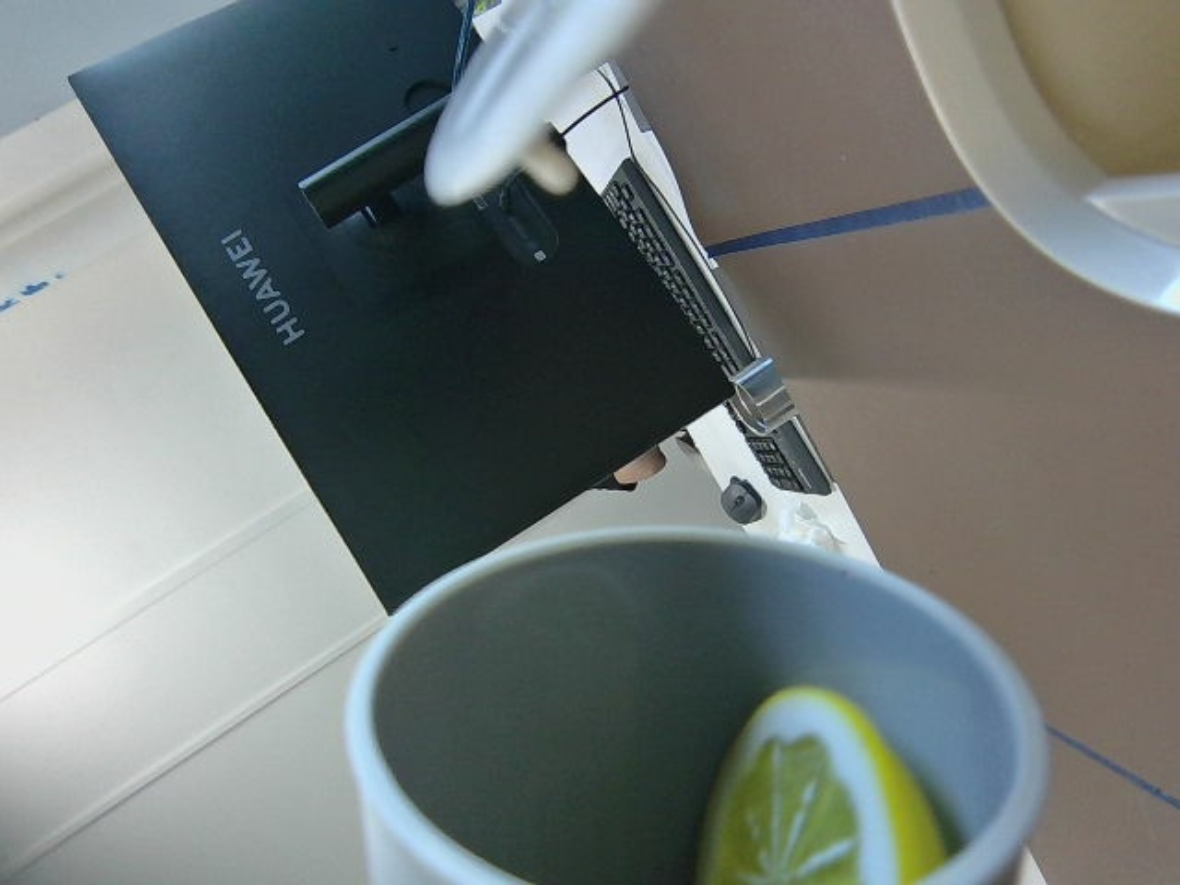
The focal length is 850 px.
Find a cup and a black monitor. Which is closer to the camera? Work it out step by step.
Cup: at (554, 740), depth ≈ 14.1 cm
Black monitor: at (424, 351), depth ≈ 65.8 cm
Depths: 14.1 < 65.8
Answer: cup
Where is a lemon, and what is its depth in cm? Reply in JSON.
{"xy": [812, 804], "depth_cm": 13.5}
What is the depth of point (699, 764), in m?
0.151
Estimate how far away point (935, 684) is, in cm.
13.3
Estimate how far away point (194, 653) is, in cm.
241.2
